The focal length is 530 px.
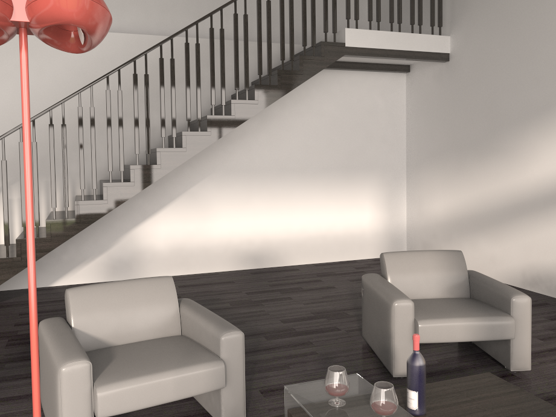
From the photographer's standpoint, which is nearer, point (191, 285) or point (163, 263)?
point (191, 285)

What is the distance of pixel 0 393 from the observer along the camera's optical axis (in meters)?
3.42

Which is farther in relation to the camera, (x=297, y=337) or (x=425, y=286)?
(x=297, y=337)

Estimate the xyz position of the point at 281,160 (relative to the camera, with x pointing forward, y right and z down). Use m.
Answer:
(7.19, 0.05, -0.65)

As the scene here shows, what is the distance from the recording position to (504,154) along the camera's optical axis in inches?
237

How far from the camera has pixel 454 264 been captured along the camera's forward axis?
4.15 m

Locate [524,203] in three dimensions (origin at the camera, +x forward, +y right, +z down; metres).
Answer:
(5.79, 2.67, -0.05)

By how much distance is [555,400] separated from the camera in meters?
3.21

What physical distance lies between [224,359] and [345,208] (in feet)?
16.2

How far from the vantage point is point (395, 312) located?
11.3 feet

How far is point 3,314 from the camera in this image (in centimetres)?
520

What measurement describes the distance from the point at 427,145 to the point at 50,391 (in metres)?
5.93

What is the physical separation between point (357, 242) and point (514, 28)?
3.43m

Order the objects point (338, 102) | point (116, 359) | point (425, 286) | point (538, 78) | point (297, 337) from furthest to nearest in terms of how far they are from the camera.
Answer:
point (338, 102) > point (538, 78) > point (297, 337) > point (425, 286) > point (116, 359)

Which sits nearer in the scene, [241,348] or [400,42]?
[241,348]

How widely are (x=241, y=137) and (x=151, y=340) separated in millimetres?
4163

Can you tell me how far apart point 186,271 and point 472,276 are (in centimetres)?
383

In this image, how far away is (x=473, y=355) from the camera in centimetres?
394

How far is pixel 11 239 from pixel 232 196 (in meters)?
2.64

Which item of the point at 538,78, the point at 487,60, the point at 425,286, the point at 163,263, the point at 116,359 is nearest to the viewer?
the point at 116,359

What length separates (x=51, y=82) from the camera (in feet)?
20.1

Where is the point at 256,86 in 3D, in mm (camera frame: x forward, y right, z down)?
(5953, -244, -1369)

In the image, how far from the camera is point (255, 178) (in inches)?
279
